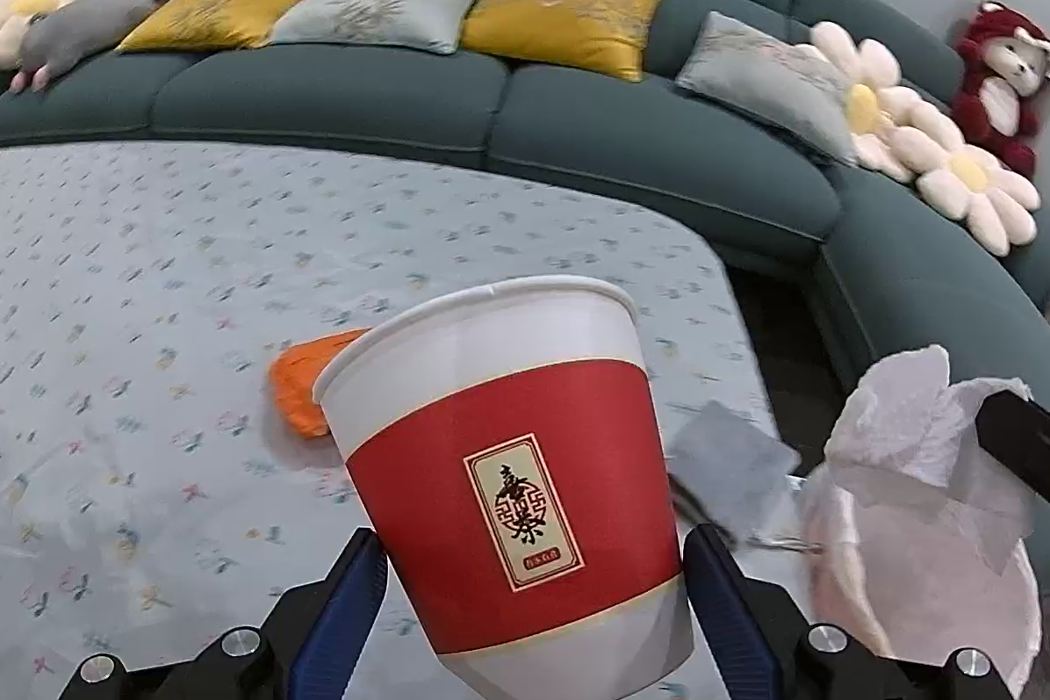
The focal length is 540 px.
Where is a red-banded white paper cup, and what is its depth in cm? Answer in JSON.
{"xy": [492, 419], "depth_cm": 10.1}
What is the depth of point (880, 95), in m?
1.131
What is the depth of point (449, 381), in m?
0.102
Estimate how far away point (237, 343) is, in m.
0.320
